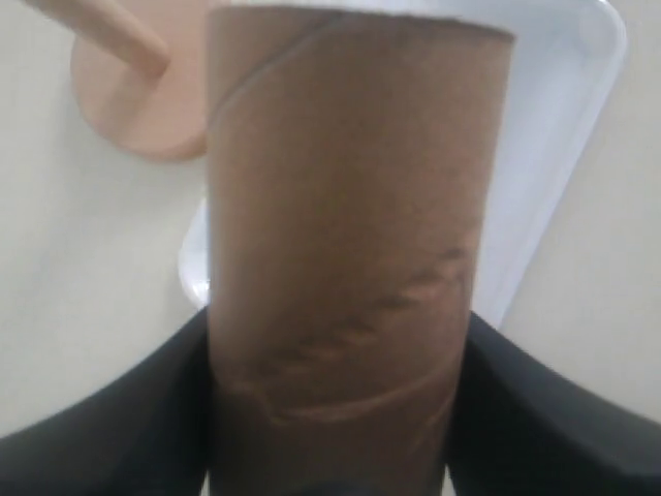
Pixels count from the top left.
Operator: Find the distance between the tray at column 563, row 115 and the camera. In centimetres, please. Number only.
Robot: 28.9
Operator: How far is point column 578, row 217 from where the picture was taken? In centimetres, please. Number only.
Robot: 28.5
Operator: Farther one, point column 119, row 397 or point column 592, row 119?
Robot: point column 592, row 119
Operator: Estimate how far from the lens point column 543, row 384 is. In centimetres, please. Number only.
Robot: 8.4
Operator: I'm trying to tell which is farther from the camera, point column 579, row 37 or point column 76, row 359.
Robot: point column 76, row 359
